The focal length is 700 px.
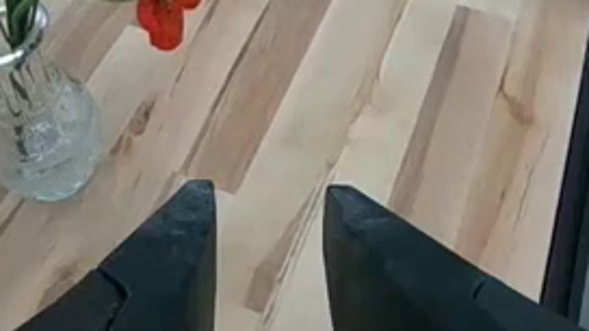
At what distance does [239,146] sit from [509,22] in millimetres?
228

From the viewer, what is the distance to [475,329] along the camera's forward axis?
0.222ft

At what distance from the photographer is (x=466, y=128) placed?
18.85 inches

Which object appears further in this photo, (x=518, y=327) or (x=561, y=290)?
(x=561, y=290)

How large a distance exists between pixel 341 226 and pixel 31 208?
373 millimetres

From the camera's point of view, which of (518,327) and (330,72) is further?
(330,72)

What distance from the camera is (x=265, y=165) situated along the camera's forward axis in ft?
1.489

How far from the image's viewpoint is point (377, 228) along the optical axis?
9.2cm

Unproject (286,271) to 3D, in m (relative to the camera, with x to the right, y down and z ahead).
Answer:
(-0.006, 0.061, 0.417)

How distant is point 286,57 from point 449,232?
6.52 inches

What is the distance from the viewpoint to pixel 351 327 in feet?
0.312

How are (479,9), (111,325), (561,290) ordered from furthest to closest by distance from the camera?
1. (479,9)
2. (561,290)
3. (111,325)

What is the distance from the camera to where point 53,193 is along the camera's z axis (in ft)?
1.387

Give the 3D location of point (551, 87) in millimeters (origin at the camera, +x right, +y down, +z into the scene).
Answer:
(174, -55, 501)

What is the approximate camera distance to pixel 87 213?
428 millimetres

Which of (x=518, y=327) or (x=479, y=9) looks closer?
(x=518, y=327)

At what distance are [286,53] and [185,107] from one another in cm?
8.6

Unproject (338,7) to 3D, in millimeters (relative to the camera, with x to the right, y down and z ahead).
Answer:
(33, -120, 532)

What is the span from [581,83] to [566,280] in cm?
15.2

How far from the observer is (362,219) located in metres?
0.095

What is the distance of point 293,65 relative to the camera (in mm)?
499

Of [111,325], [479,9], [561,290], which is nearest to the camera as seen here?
[111,325]
